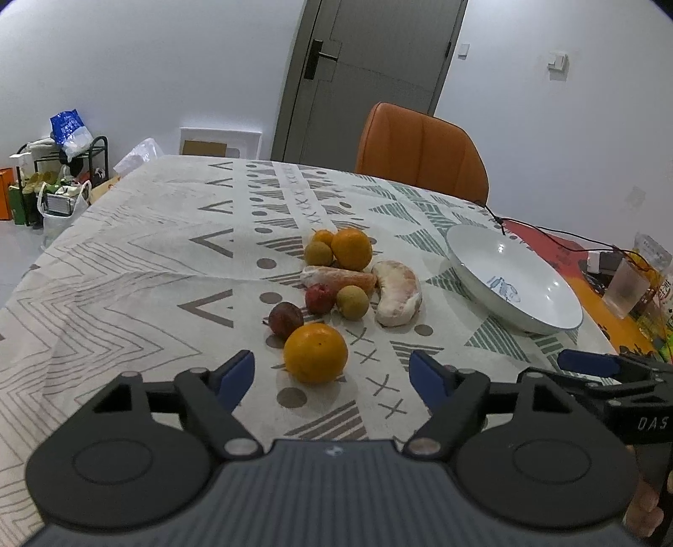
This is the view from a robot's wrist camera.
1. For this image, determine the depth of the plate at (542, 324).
About 253 millimetres from the camera.
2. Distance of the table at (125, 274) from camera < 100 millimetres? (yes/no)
No
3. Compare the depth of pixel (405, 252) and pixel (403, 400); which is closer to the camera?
Going with pixel (403, 400).
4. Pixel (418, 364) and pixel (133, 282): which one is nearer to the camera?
Going with pixel (418, 364).
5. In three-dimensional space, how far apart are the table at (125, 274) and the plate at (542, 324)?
Looks like 383 millimetres.
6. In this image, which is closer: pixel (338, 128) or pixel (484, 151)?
pixel (484, 151)
